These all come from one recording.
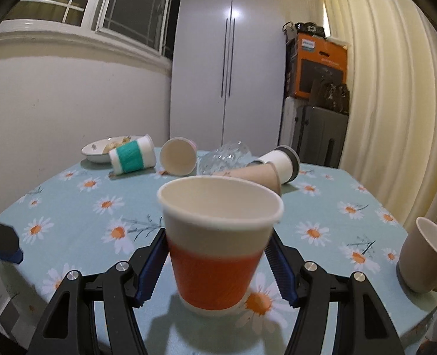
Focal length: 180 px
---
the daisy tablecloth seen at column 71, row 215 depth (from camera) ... 7.9 in
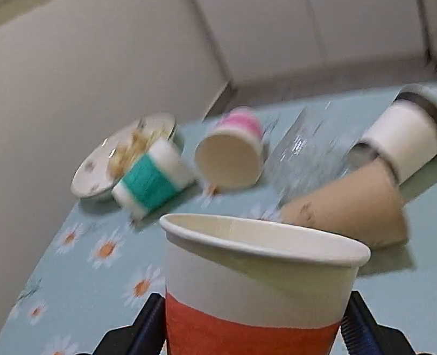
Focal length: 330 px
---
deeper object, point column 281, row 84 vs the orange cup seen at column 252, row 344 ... point column 281, row 84
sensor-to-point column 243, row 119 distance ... 15.2 in
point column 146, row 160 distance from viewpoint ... 15.5 in
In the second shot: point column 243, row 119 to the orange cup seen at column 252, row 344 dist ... 12.9 in
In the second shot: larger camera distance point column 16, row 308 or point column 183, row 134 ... point column 183, row 134
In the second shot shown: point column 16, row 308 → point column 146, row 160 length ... 11.6 in
